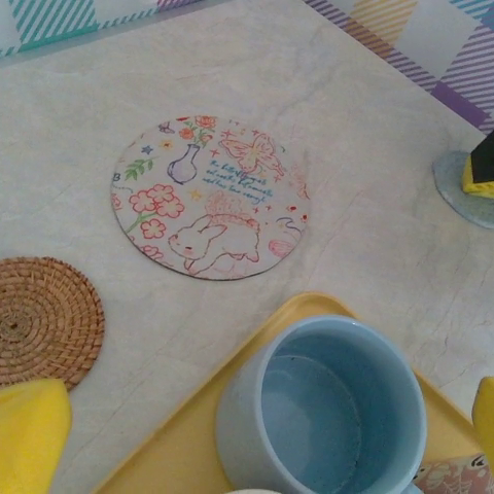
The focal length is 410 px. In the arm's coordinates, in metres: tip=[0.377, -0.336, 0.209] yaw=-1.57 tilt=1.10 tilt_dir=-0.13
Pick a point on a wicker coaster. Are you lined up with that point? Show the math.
Wicker coaster: pixel (25, 318)
Spot straight below the gripper: (193, 484)
Error right in the image ~ -0.118 m
Error up in the image ~ 0.091 m
Image right, in the arm's axes = (cos(yaw), sin(yaw)) = (cos(-1.57), sin(-1.57)) = (0.001, -1.000)
Image up, in the arm's axes = (-sin(yaw), cos(yaw)) = (1.000, 0.001)
Move = error right * image right + error up * image up = -0.118 * (0.001, -1.000) + 0.091 * (1.000, 0.001) = (0.091, 0.118) m
Goal = tip + move = (0.377, -0.336) + (0.091, 0.118) = (0.468, -0.218) m
Distance to move = sqrt(0.091**2 + 0.118**2) = 0.149 m
Lined up (within 0.02 m)? 0.149 >= 0.02, so no
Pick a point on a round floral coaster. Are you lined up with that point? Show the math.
Round floral coaster: pixel (210, 200)
Spot straight below the gripper: (193, 484)
Error right in the image ~ -0.007 m, after correcting for the viewing angle (in raw pixels, the point is right of the landing spot)
Error up in the image ~ 0.214 m
Image right, in the arm's axes = (cos(yaw), sin(yaw)) = (cos(-1.57), sin(-1.57)) = (0.001, -1.000)
Image up, in the arm's axes = (-sin(yaw), cos(yaw)) = (1.000, 0.001)
Move = error right * image right + error up * image up = -0.007 * (0.001, -1.000) + 0.214 * (1.000, 0.001) = (0.214, 0.007) m
Goal = tip + move = (0.377, -0.336) + (0.214, 0.007) = (0.591, -0.329) m
Distance to move = sqrt(0.214**2 + 0.007**2) = 0.214 m
Lined up (within 0.02 m)? 0.214 >= 0.02, so no
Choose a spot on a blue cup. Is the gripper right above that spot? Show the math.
Blue cup: pixel (320, 416)
Spot straight below the gripper: (193, 484)
Error right in the image ~ 0.080 m
Error up in the image ~ 0.041 m
Image right, in the arm's axes = (cos(yaw), sin(yaw)) = (cos(-1.57), sin(-1.57)) = (0.001, -1.000)
Image up, in the arm's axes = (-sin(yaw), cos(yaw)) = (1.000, 0.001)
Move = error right * image right + error up * image up = 0.080 * (0.001, -1.000) + 0.041 * (1.000, 0.001) = (0.041, -0.080) m
Goal = tip + move = (0.377, -0.336) + (0.041, -0.080) = (0.418, -0.416) m
Distance to move = sqrt(0.041**2 + (-0.080)**2) = 0.090 m
Lined up (within 0.02 m)? 0.090 >= 0.02, so no
